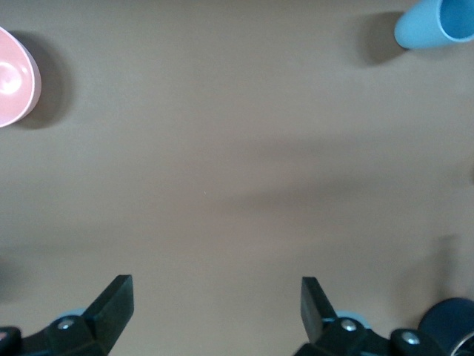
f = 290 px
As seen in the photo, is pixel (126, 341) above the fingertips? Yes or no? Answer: no
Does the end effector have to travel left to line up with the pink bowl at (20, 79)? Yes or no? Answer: yes
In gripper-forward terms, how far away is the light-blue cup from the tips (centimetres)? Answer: 24.4 centimetres
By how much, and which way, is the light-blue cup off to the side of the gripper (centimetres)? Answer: right 27.6 centimetres
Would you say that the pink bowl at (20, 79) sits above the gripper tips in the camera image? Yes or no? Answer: yes
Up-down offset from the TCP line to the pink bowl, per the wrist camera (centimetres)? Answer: up 17.1 centimetres
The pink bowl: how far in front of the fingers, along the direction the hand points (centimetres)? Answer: 26.1 centimetres
